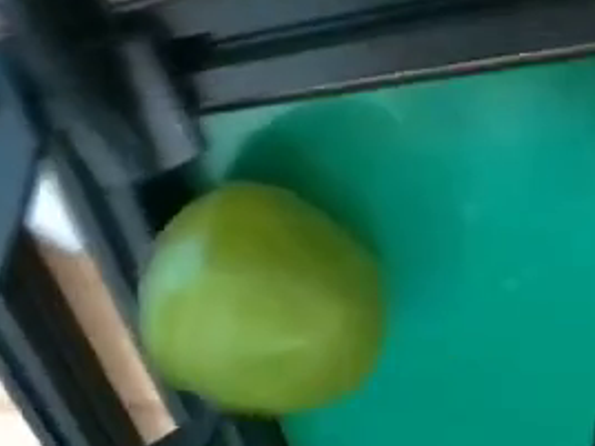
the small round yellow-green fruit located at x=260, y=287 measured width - 1.9 in.
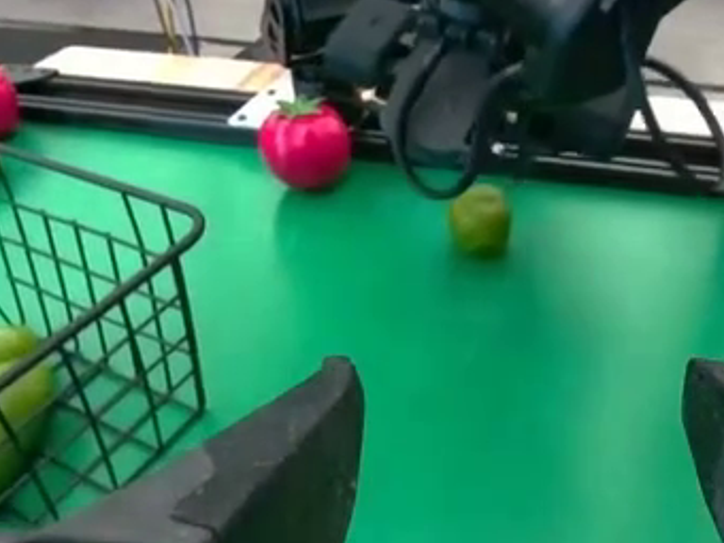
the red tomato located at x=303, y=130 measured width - 2.7 in.
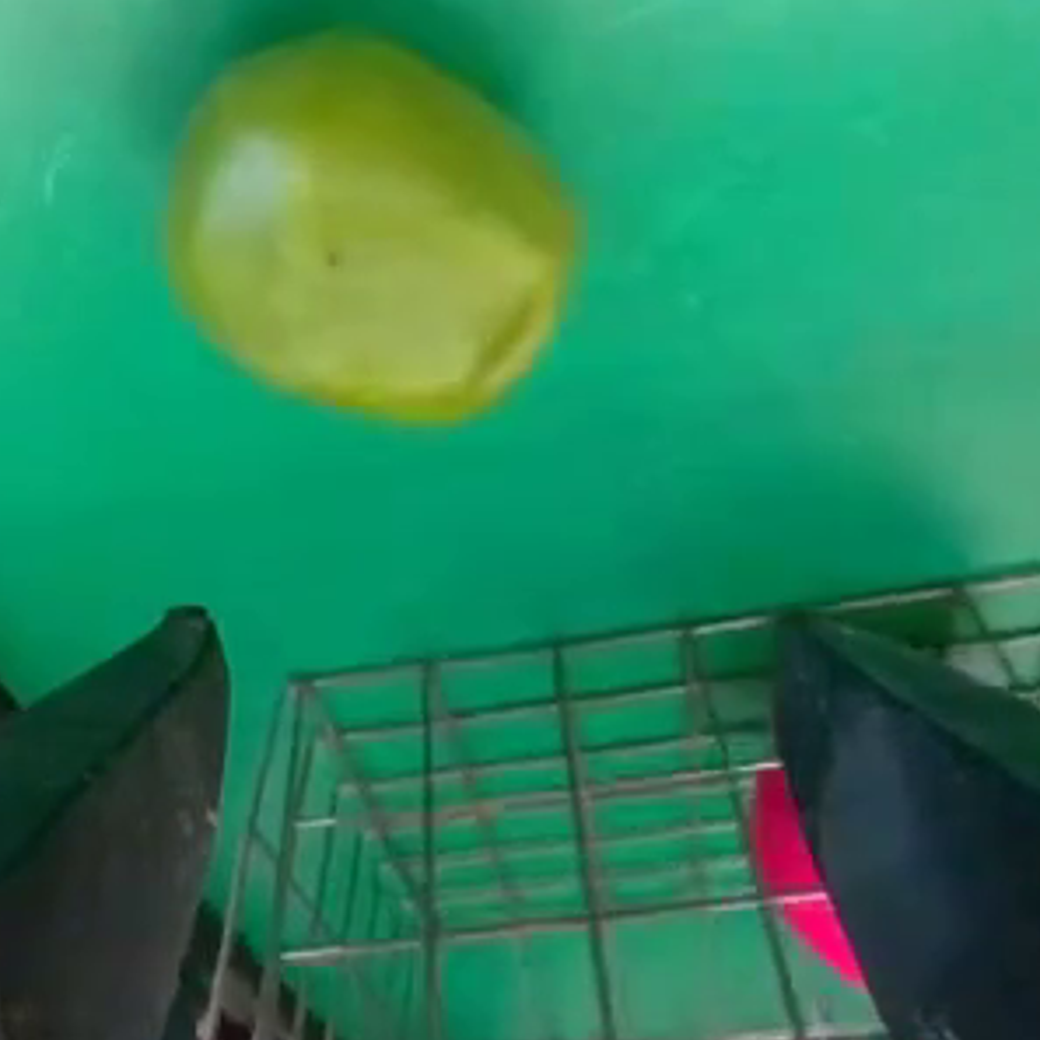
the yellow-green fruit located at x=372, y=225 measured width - 1.8 in.
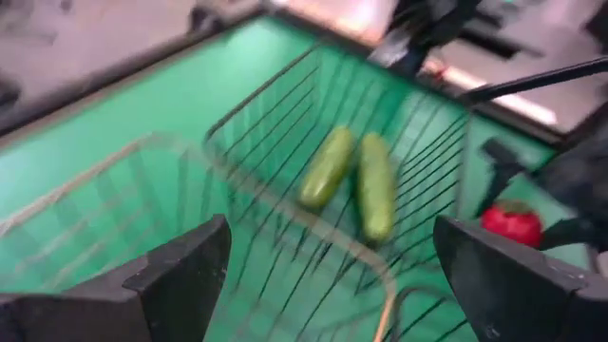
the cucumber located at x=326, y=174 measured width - 1.8 in.
